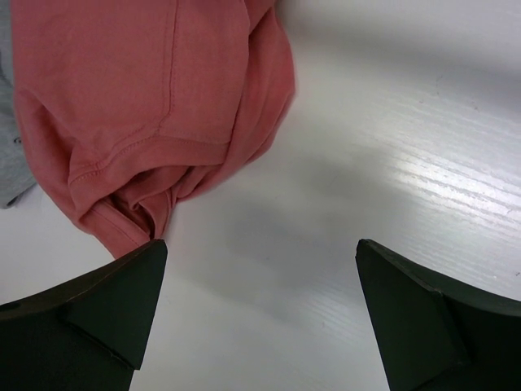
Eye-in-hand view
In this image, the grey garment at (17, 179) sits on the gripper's left.
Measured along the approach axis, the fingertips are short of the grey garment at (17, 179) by 13 cm.
